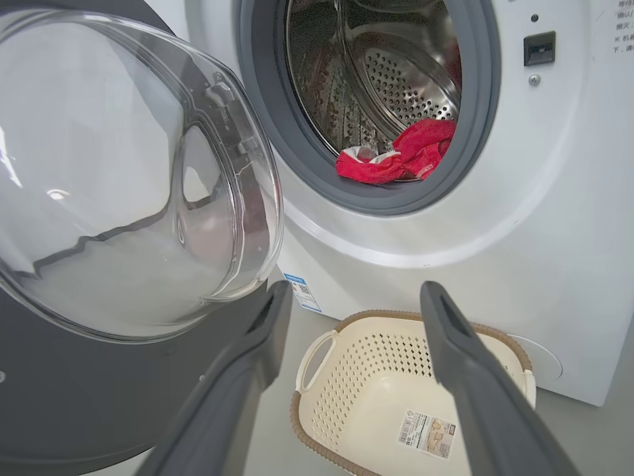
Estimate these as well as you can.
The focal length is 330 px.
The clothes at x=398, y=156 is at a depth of 48 cm.
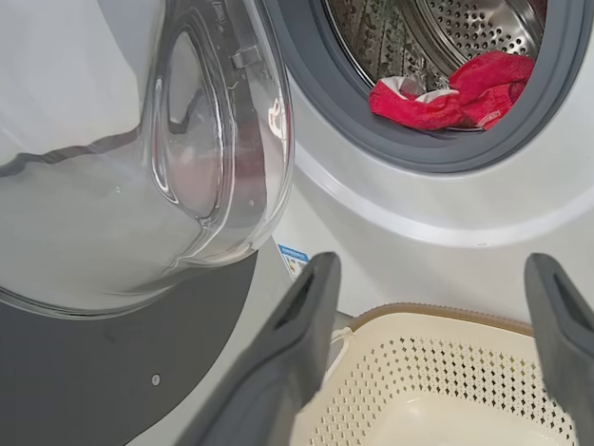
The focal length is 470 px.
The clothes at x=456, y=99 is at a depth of 48 cm.
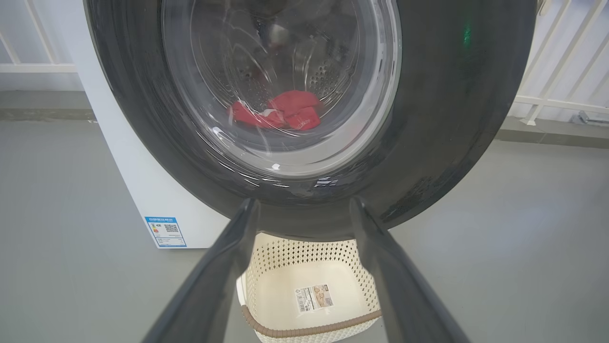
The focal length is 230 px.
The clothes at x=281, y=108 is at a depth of 48 cm.
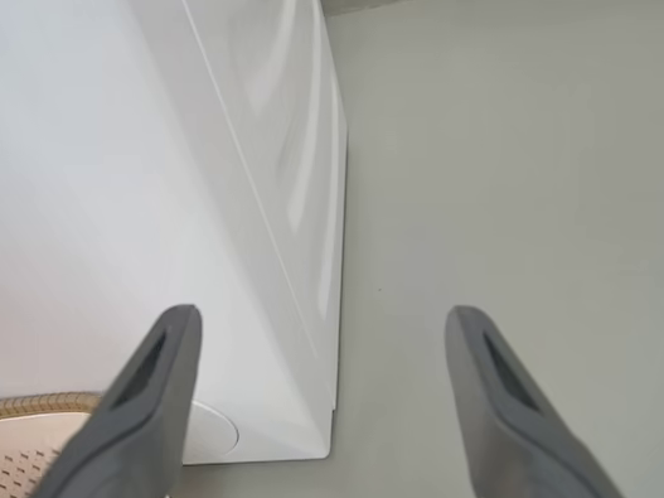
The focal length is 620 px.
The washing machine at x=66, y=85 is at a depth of 23 cm.
